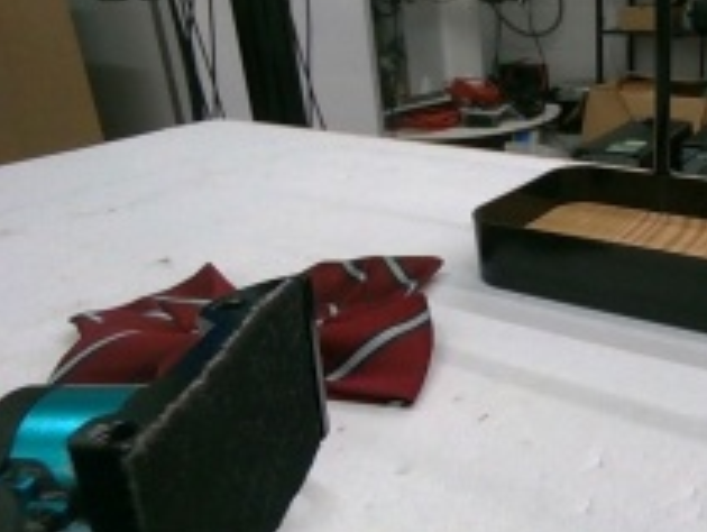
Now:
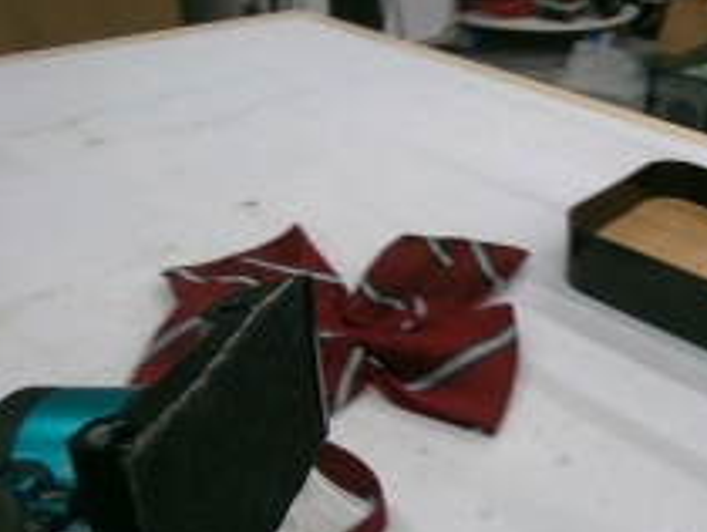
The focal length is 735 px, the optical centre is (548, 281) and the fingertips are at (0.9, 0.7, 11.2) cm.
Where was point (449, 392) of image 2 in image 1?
[363, 376]
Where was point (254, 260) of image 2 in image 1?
[166, 298]
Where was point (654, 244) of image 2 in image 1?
[565, 230]
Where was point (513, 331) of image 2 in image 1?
[425, 318]
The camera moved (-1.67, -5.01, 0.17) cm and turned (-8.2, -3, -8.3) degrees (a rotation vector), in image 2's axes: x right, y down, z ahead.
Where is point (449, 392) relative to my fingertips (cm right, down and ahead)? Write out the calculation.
Match in image 1: (363, 376)
Lens distortion: small
With the camera's turn undone = (363, 376) rotated by (8.2, 3, 8.3) degrees = (400, 246)
Disparity in y = 246 - 392 = -146 px
Pixels from centre = 246 - 281 = -35 px
Depth = (focal length × move down - pixels from centre × move ahead) / disparity = (735 × (-5.01) - (-35) × 0.17) / (-146) = (-3682.35 - (-5.95)) / (-146) = -3676.4 / (-146) = 25.2 cm
Right of the camera = (x - centre x) × depth / focal length = (449 - 548) × 25.2 / 735 = -3.4 cm
Down from the camera = (y - centre y) × depth / focal length = (392 - 281) × 25.2 / 735 = 3.8 cm
From the fingertips = (right, down, depth) - fingertips = (-3.4, 3.8, 25.2) - (0.9, 0.7, 11.2) = (-4.3, 3.1, 14.0) cm
Between the fingers? no
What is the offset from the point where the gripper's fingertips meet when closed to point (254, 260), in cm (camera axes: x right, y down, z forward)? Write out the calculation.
Match in image 1: (166, 298)
Lens distortion: small
With the camera's turn undone = (166, 298) rotated by (8.2, 3, 8.3) degrees = (218, 142)
Disparity in y = 142 - 260 = -118 px
Pixels from centre = 142 - 281 = -139 px
Depth = (focal length × move down - pixels from centre × move ahead) / disparity = (735 × (-5.01) - (-139) × 0.17) / (-118) = (-3682.35 - (-23.63)) / (-118) = -3658.72 / (-118) = 31.0 cm
Right of the camera = (x - centre x) × depth / focal length = (254 - 548) × 31.0 / 735 = -12.4 cm
Down from the camera = (y - centre y) × depth / focal length = (260 - 281) × 31.0 / 735 = -0.9 cm
From the fingertips = (right, down, depth) - fingertips = (-12.4, -0.9, 31.0) - (0.9, 0.7, 11.2) = (-13.3, -1.6, 19.8) cm
Between the fingers? no
